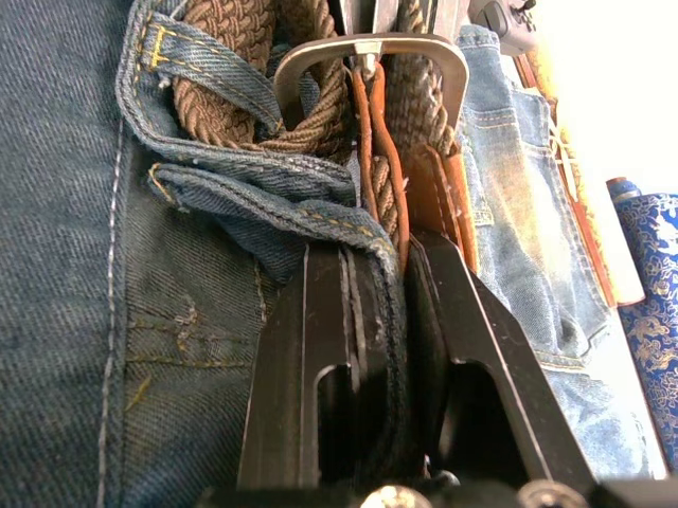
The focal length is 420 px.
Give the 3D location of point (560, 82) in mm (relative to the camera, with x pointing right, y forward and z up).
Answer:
(265, 494, 203)

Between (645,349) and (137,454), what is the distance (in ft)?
1.868

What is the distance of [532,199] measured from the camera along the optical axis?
1.010ft

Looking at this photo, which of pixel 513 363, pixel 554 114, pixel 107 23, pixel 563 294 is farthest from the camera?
pixel 554 114

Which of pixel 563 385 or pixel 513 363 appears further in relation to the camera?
pixel 563 385

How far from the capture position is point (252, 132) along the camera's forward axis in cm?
10.2

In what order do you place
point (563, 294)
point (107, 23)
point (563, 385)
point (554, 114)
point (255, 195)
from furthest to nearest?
point (554, 114), point (563, 294), point (563, 385), point (107, 23), point (255, 195)

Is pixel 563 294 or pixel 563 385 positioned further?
pixel 563 294

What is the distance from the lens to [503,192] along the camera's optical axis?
294mm

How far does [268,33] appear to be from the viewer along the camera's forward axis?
0.376 feet

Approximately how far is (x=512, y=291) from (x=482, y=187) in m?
0.071

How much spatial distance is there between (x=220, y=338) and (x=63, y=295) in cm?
3.1

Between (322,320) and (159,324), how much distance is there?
0.041m

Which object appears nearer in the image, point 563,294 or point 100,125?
point 100,125

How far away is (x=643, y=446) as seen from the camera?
0.348 meters

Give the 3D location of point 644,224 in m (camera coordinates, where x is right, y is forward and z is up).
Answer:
(0.356, 0.480, 0.030)

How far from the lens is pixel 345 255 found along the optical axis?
0.069 meters

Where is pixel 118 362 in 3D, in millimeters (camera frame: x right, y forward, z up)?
(-40, 75, -20)

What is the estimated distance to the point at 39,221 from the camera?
7.9 cm

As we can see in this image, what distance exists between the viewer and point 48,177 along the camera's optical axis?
0.084m

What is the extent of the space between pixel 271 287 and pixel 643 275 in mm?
528

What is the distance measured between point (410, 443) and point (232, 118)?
0.082m

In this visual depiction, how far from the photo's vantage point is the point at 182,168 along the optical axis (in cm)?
8.2
